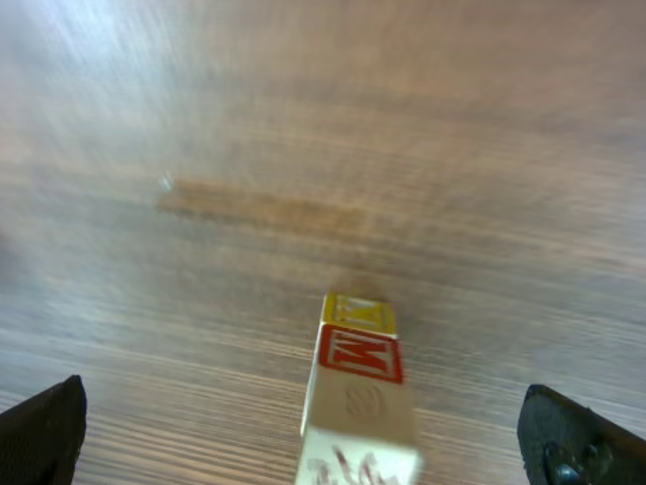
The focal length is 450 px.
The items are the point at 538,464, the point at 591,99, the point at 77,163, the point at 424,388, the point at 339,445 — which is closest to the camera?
the point at 538,464

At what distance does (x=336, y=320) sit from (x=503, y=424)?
0.102 metres

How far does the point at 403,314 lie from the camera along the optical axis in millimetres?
193

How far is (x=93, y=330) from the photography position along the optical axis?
208 millimetres

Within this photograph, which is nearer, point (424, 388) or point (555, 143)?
point (555, 143)

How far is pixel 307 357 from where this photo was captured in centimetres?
20.4

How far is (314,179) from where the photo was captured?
0.176 meters

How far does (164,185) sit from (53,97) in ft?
0.180

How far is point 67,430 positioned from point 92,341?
13.8cm

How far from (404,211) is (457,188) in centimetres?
2.2

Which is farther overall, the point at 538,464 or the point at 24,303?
the point at 24,303

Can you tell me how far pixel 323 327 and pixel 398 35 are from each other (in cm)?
10.6

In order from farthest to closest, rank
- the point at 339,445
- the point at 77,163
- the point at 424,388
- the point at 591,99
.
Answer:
the point at 424,388 > the point at 77,163 > the point at 591,99 > the point at 339,445

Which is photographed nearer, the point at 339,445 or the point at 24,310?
the point at 339,445

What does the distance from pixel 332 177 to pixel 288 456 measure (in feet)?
0.467

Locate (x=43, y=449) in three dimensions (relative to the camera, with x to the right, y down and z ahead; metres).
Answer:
(-0.050, 0.037, 0.078)

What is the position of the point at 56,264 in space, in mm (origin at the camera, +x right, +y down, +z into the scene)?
(-121, 10, 198)

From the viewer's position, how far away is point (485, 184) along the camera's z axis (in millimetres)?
172

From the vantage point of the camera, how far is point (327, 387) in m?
0.129

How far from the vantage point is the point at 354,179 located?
0.575 ft

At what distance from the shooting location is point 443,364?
0.200 m

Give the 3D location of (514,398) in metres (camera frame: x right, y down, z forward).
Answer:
(0.085, 0.069, 0.203)

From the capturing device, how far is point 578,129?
16.4 centimetres
